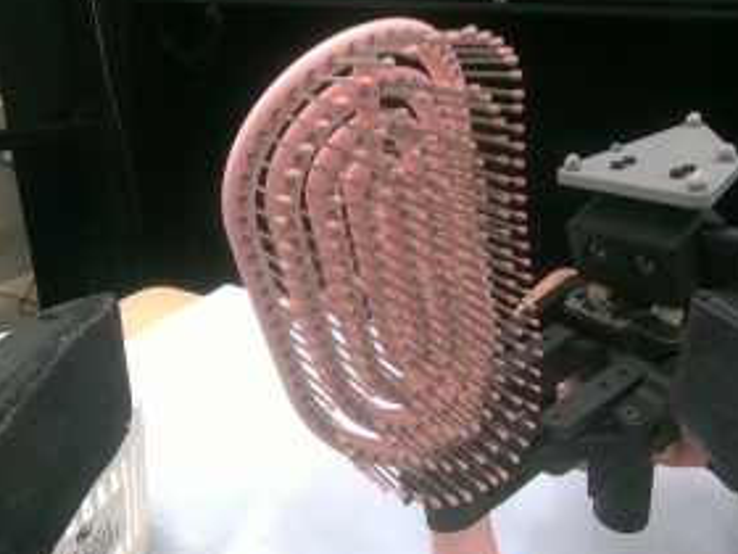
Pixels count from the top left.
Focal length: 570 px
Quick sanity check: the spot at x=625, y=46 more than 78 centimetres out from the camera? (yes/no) yes
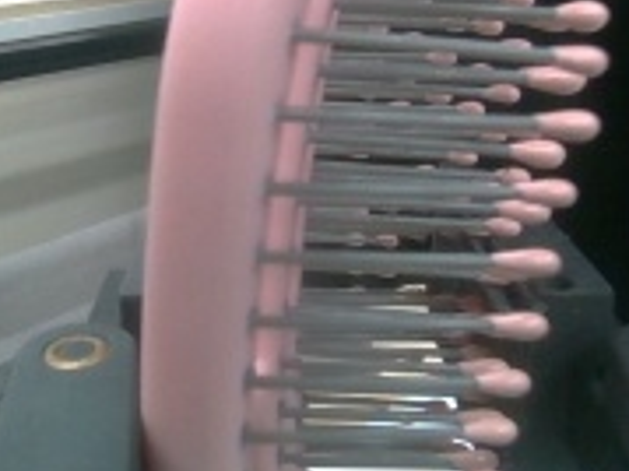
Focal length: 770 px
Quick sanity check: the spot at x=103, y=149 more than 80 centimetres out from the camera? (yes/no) yes
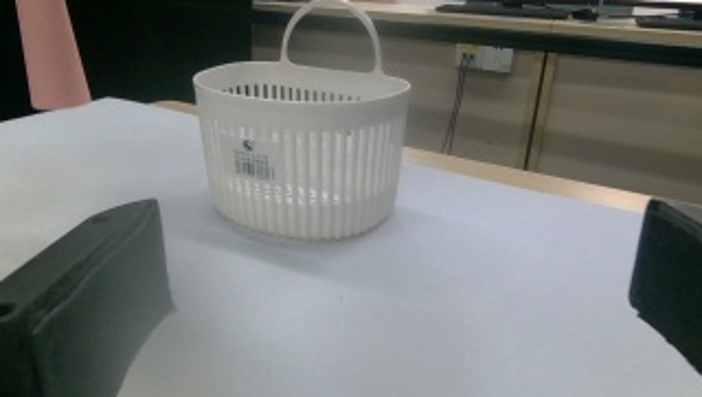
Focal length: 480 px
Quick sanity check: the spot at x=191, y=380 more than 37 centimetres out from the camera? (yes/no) no
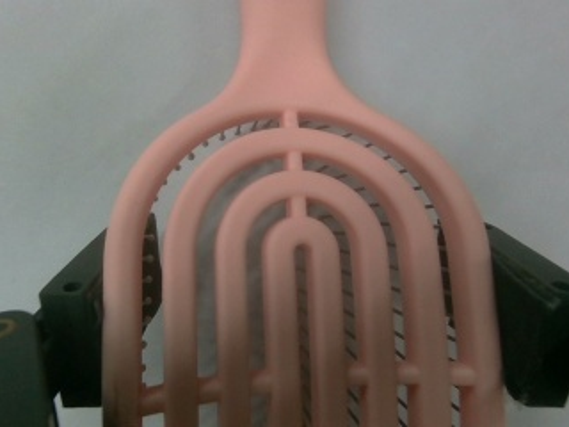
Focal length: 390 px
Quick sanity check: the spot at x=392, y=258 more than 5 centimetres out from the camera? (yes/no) yes
